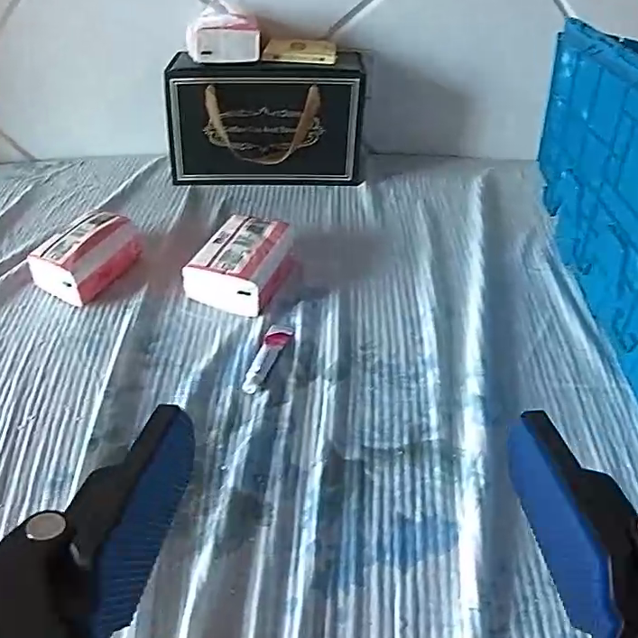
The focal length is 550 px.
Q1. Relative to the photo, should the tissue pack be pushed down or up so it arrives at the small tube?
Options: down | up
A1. down

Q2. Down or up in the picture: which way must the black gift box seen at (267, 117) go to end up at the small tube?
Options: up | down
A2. down

